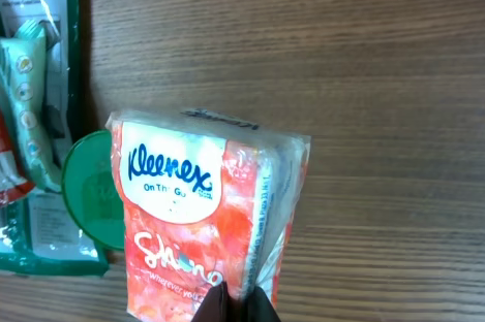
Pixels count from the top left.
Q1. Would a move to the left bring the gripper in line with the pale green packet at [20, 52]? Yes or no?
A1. yes

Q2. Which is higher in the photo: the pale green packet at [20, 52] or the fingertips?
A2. the pale green packet at [20, 52]

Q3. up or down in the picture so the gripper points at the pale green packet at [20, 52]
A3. up

